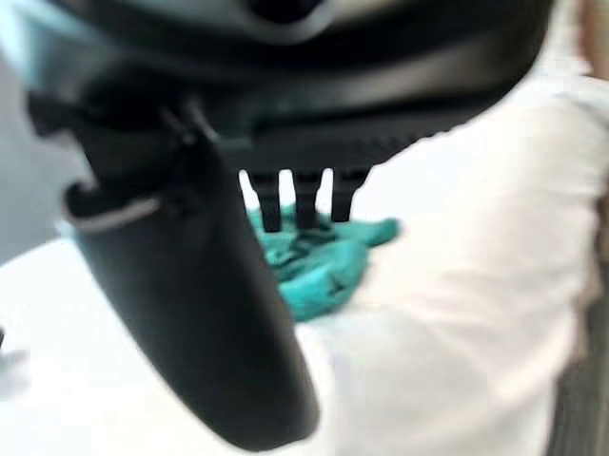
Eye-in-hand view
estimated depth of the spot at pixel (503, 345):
20 centimetres.
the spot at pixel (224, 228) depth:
6 centimetres.
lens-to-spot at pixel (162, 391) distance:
21 centimetres.
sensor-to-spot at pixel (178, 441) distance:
17 centimetres.
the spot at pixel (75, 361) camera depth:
29 centimetres.
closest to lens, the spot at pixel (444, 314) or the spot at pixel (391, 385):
The spot at pixel (391, 385).
